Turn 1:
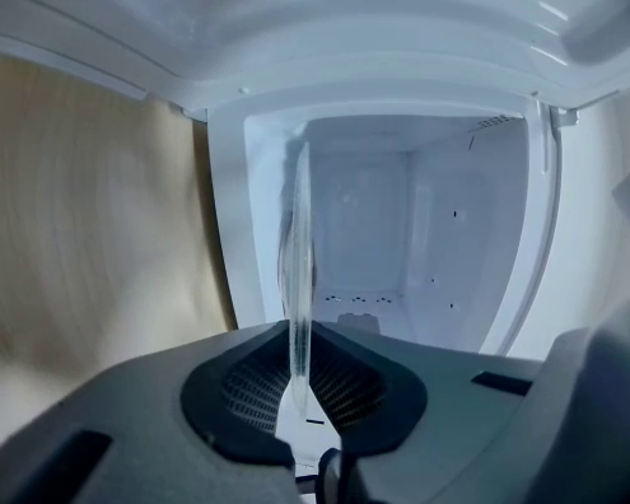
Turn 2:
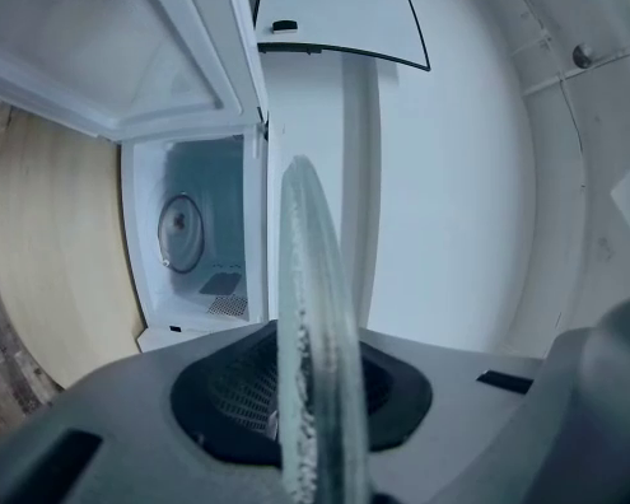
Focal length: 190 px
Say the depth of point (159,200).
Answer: The depth is 0.28 m.
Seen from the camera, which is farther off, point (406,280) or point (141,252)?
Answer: Point (406,280), I'd say.
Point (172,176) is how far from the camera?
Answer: Approximately 0.31 m.
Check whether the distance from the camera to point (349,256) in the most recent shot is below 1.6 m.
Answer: Yes
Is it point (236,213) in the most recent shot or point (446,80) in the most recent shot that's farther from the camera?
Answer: point (446,80) in the most recent shot
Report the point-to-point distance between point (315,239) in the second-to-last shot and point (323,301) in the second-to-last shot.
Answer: roughly 0.12 m
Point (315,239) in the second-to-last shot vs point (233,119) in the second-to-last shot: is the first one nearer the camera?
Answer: No
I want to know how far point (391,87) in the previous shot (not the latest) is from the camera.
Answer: Roughly 0.07 m from the viewpoint.
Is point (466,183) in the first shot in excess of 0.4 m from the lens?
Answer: No
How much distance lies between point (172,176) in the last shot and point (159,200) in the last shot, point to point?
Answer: Straight line: 0.06 m.
